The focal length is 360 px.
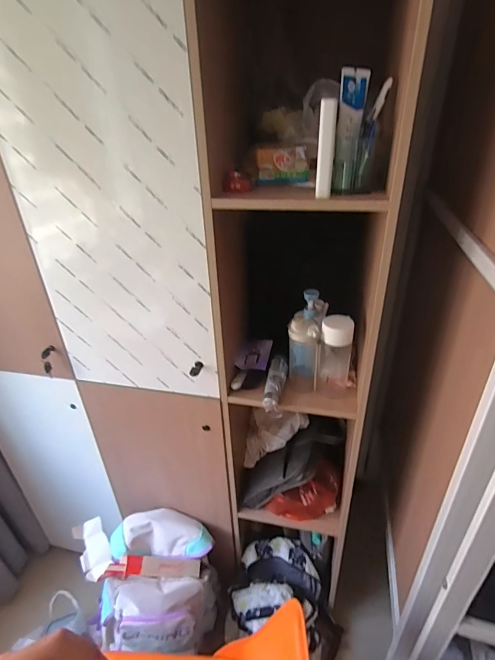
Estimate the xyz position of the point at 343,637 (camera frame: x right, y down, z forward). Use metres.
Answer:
(0.348, 1.119, 1.328)

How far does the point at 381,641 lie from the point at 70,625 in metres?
1.091

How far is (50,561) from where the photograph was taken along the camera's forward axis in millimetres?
1615

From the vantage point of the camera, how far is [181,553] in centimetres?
116.2

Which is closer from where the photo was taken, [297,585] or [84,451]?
[297,585]

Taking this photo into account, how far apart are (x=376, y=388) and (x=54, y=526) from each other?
1539mm

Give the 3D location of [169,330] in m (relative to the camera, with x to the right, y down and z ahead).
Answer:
(-0.188, 0.002, 0.882)

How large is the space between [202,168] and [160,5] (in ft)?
0.784

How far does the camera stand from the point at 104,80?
2.123 feet

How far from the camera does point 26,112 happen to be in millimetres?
701

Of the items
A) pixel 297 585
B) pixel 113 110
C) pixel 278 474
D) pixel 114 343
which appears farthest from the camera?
pixel 297 585

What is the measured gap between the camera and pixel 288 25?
0.812 meters

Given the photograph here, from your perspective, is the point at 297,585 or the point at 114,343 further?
the point at 297,585

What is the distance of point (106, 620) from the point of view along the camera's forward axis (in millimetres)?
1168

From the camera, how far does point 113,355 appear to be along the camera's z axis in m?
0.969

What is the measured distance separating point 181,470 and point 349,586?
1172 millimetres

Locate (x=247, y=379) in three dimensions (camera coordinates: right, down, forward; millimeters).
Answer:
(-1, 130, 958)

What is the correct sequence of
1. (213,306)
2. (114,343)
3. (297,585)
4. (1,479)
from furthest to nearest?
(1,479), (297,585), (114,343), (213,306)

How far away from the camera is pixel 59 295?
35.82 inches

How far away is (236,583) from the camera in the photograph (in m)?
1.295

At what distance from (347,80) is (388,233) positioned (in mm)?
275

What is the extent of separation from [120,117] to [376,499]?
181.1 cm

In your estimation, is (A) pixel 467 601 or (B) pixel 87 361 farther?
(B) pixel 87 361
